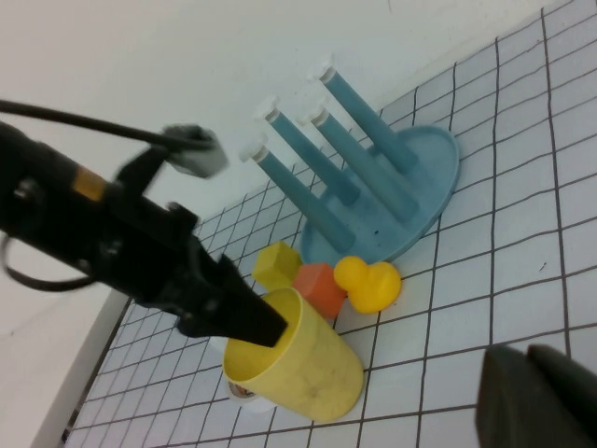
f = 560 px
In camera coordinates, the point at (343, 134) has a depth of 39 cm.
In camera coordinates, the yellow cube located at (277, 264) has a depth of 46 cm.
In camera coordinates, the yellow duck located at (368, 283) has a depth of 38 cm.
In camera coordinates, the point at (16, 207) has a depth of 25 cm.
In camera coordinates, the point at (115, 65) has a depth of 56 cm.
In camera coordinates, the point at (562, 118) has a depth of 38 cm.
